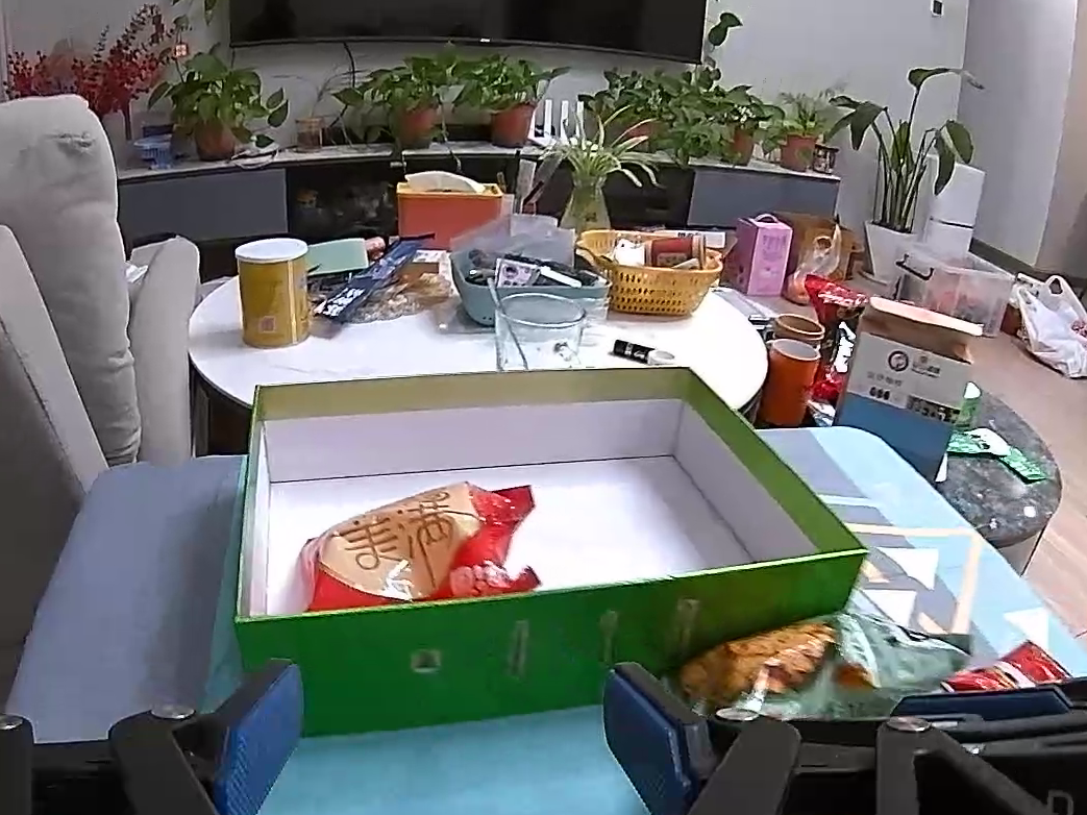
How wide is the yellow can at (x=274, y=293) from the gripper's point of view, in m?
About 0.082 metres
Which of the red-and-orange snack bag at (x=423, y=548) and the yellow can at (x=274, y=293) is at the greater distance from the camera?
The yellow can
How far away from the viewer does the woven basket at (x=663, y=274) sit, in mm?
About 955 millimetres
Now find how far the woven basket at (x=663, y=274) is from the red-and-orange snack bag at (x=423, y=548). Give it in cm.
About 75.6 centimetres
